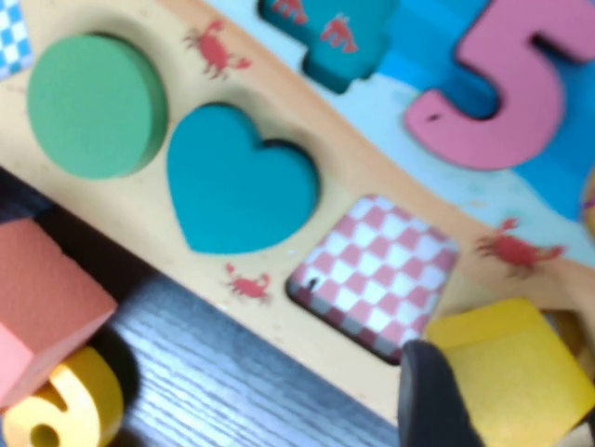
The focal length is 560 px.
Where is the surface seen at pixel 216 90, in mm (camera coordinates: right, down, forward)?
(-14, -25, 104)

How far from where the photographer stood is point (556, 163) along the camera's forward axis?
9.2 centimetres

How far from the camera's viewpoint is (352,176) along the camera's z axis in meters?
0.100

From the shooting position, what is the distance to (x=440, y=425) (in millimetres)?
80

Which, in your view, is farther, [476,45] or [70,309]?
[70,309]

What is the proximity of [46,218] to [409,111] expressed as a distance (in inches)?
3.19

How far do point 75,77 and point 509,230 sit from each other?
0.082 metres

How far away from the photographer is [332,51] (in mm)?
100

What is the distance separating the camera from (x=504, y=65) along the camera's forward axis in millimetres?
88

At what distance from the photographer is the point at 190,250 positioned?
11.2 cm

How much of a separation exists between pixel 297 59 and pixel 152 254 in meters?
0.048

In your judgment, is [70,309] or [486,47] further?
[70,309]

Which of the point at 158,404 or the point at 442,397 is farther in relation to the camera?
the point at 158,404

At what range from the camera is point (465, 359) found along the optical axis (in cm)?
9.1

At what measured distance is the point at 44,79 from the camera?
0.350ft

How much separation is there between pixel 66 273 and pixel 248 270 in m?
0.040

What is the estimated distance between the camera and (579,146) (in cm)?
9.1

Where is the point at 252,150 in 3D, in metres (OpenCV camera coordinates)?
(-0.007, -0.014, 0.099)

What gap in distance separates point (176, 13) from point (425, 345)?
0.254 feet

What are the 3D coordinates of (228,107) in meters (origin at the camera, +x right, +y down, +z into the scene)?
(-0.011, -0.022, 0.101)

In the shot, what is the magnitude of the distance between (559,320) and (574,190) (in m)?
0.023
